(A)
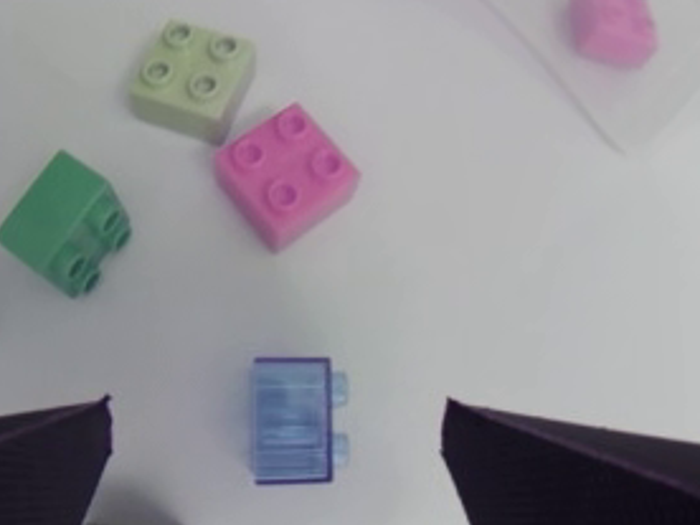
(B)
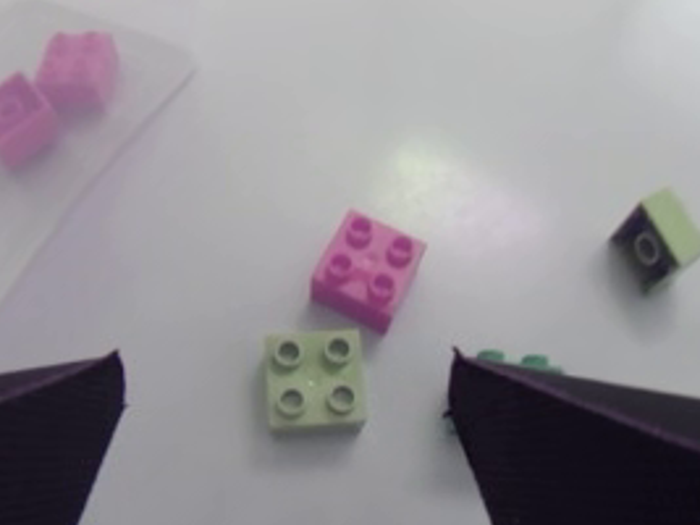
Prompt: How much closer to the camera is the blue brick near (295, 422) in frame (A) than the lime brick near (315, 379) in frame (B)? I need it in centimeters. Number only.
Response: 4.8

